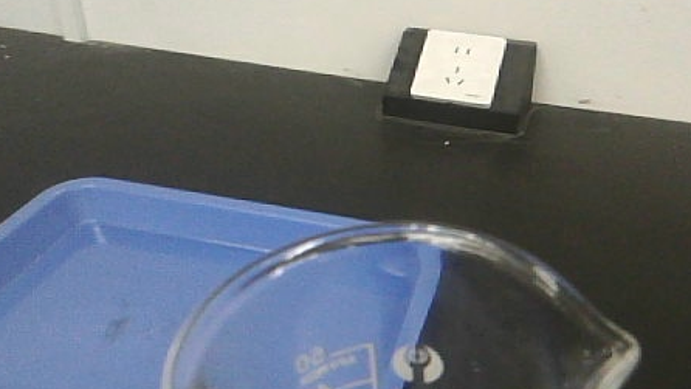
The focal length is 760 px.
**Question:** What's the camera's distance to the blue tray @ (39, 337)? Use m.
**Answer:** 0.508

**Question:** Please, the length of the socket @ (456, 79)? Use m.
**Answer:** 0.150

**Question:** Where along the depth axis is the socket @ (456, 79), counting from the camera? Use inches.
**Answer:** 31.4

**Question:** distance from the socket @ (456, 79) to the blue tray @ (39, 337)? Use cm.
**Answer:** 47.5

